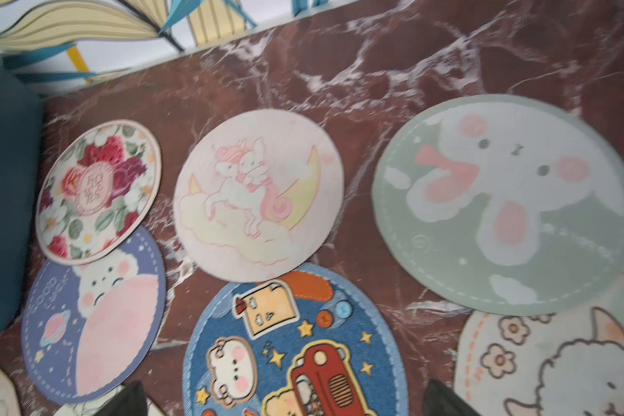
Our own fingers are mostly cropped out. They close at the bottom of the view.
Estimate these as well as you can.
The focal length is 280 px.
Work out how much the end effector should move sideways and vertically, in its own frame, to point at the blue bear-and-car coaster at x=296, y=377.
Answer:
It's 0.010 meters right and 0.108 meters down.
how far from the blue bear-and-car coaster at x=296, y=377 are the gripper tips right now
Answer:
Distance is 0.141 meters.
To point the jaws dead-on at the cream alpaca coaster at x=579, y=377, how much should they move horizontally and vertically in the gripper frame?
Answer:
You'd move 0.193 meters right and 0.070 meters down.
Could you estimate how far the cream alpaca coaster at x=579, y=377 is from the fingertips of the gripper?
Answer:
0.214 meters.
